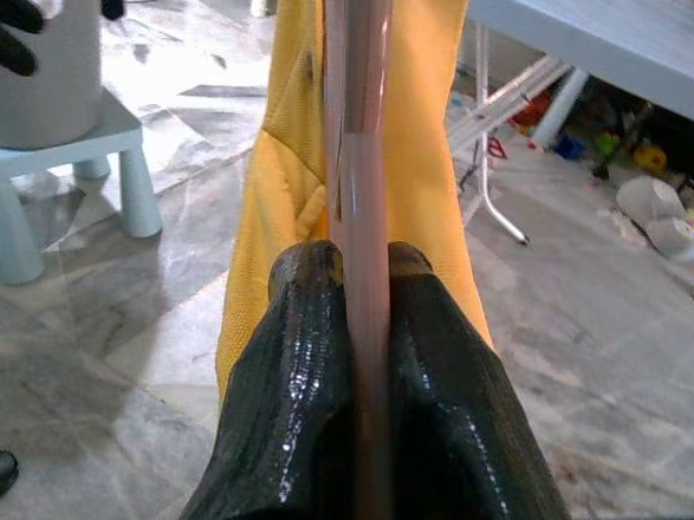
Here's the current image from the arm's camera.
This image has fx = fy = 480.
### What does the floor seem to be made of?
The floor looks like it is made of marble or stone-look tiles.

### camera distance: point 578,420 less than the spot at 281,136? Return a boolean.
False

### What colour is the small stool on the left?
The stool is light blue.

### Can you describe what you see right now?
I see my dark gripper fingers and a pinkish bar in front of a hanging piece of yellow fabric, with a small stool on the left and a table on the right above a tiled floor.

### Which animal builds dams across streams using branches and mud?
The beaver.

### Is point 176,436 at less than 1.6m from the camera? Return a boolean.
True

